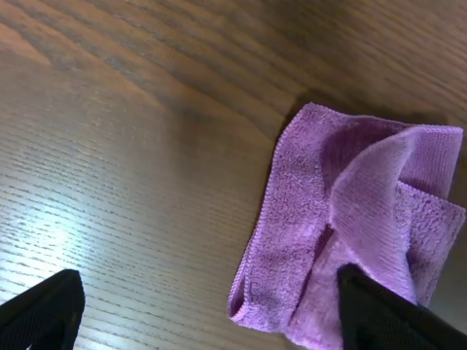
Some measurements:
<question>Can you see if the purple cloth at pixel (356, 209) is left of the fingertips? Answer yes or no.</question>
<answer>No</answer>
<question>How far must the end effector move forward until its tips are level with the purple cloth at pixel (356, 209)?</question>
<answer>Approximately 0.111m.</answer>
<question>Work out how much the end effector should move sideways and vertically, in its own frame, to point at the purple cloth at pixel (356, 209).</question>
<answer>0.101m to the right, then 0.042m down.</answer>
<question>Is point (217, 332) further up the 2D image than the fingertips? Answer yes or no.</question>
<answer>No.</answer>
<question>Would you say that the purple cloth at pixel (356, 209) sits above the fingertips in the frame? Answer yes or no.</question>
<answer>Yes.</answer>
